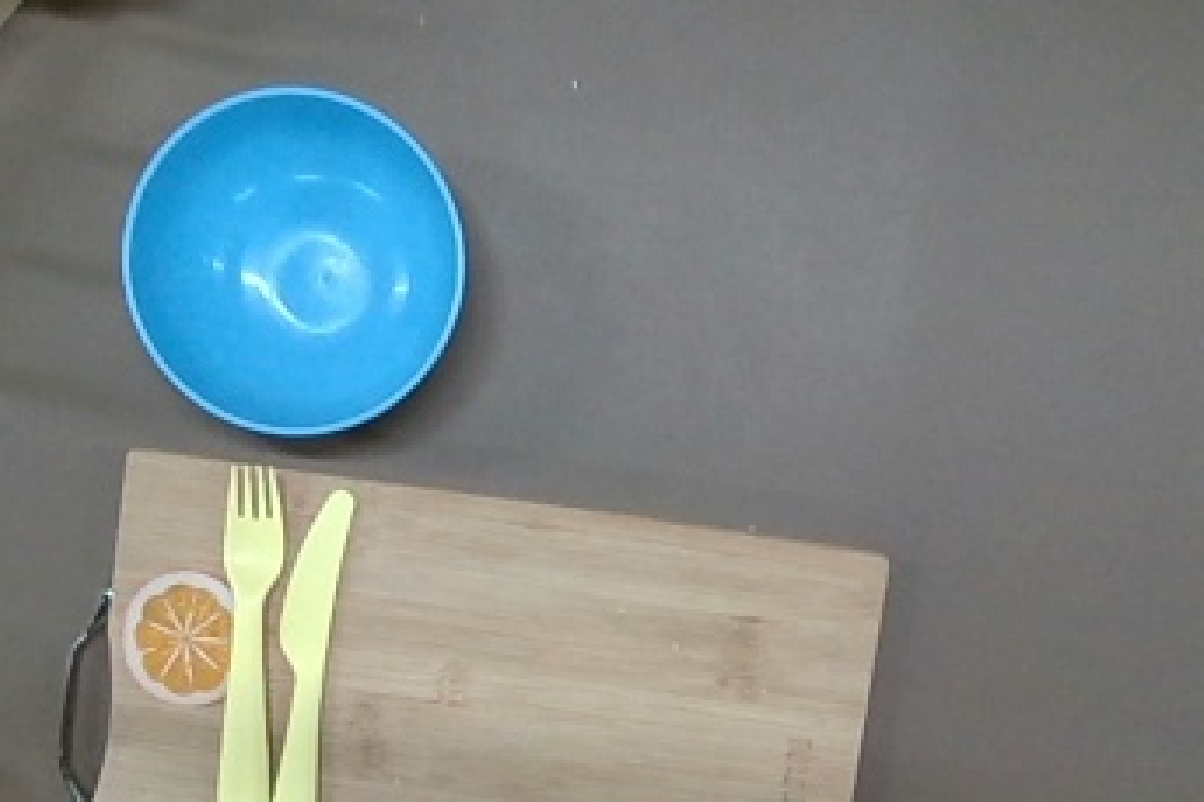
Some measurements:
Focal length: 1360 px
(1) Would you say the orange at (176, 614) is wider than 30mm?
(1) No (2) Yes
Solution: 2
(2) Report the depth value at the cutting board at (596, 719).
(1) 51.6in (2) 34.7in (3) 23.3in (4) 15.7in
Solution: 3
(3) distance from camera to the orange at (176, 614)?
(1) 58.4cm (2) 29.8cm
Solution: 1
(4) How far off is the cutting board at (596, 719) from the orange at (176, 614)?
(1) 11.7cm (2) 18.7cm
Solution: 2
